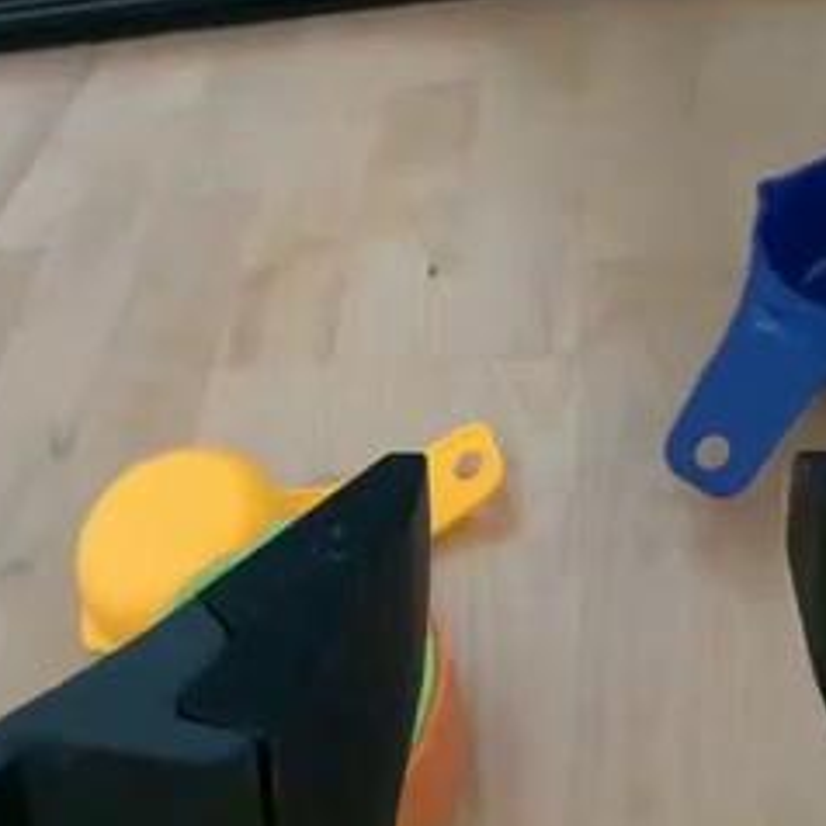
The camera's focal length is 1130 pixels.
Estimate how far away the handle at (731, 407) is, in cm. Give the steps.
Physical span ≈ 5.8 cm
Endpoints: (678, 470), (807, 320)
Span in pixels = sqrt((807 - 678)^2 + (470 - 320)^2) = 198 px
Depth = focal length * physical span / span in pixels = 1130 * 5.8 / 198 = 33.1 cm
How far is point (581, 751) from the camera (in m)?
0.307
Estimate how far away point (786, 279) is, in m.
0.379
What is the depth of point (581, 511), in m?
0.357
